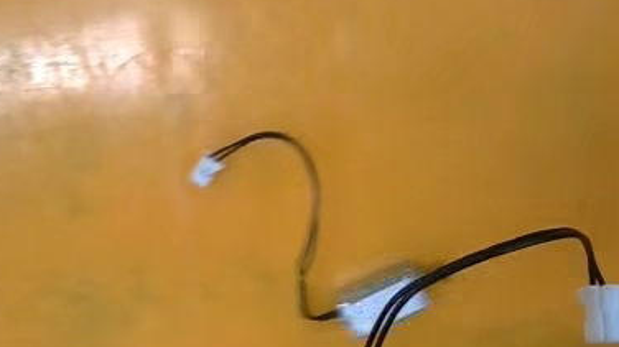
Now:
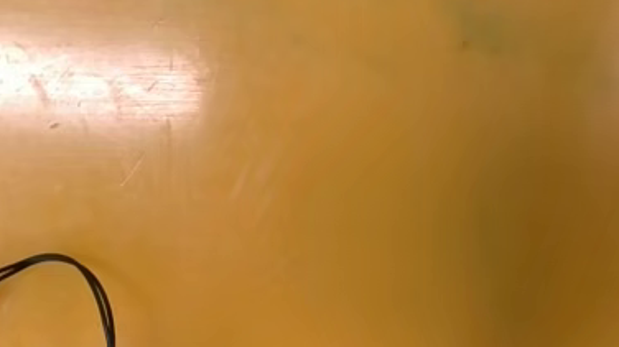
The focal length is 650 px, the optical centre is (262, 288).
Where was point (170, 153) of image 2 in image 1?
[346, 52]
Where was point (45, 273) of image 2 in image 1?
[258, 148]
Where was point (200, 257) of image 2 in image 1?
[369, 127]
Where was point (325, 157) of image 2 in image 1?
[456, 45]
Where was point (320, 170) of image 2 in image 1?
[453, 55]
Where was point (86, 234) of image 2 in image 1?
[287, 117]
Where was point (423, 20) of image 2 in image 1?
out of view
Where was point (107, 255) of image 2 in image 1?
[303, 131]
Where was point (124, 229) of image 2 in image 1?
[314, 111]
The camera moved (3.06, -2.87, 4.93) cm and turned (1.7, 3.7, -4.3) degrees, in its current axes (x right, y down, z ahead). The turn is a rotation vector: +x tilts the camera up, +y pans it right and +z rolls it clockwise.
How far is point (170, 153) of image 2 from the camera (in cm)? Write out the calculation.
In image 1: (346, 52)
Lens distortion: small
With the camera's turn undone = (346, 52) rotated by (-1.7, -3.7, 4.3) degrees = (319, 80)
Parallax in x = 319 − 170 = 149 px
Pixels from centre = 319 − 262 = 57 px
Depth = (focal length × move right − pixels from centre × move ahead) ÷ parallax = (650 × 3.06 − 57 × 4.93) ÷ 149 = (1989 − 281.01) ÷ 149 = 1707.99 ÷ 149 = 11.5 cm
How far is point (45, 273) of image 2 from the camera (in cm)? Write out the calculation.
In image 1: (258, 148)
Lens distortion: small
With the camera's turn undone = (258, 148) rotated by (-1.7, -3.7, 4.3) degrees = (226, 166)
Parallax in x = 226 − 45 = 181 px
Pixels from centre = 226 − 262 = -36 px
Depth = (focal length × move right − pixels from centre × move ahead) ÷ parallax = (650 × 3.06 − (-36) × 4.93) ÷ 181 = (1989 − (-177.48)) ÷ 181 = 2166.48 ÷ 181 = 12.0 cm
